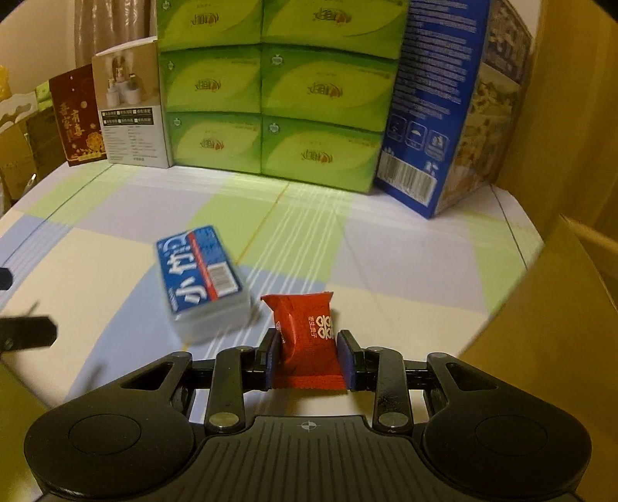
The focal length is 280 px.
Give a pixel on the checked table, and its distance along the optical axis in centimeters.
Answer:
(405, 247), 26.0 centimeters

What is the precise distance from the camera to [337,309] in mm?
206

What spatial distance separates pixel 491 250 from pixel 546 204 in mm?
278

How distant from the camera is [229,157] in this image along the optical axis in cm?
31.9

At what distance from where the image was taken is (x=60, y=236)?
234 millimetres

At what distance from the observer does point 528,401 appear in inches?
2.07

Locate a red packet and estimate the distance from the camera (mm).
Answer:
(306, 340), 131 mm

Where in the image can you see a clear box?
(200,278)

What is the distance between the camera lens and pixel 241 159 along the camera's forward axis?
317 mm

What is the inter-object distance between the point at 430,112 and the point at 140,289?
30.4 cm

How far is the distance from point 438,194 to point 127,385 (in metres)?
0.303

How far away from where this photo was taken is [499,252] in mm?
271

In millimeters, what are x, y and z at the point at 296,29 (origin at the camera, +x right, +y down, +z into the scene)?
(-10, -219, 199)

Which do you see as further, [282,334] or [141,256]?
[141,256]

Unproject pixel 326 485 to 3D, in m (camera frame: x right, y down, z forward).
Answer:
(0.003, 0.038, 0.040)

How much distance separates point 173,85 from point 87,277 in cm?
22.9

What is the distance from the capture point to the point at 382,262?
0.244 m

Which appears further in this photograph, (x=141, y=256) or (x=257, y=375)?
(x=141, y=256)

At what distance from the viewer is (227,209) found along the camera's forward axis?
0.281 meters

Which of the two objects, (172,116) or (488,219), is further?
(488,219)
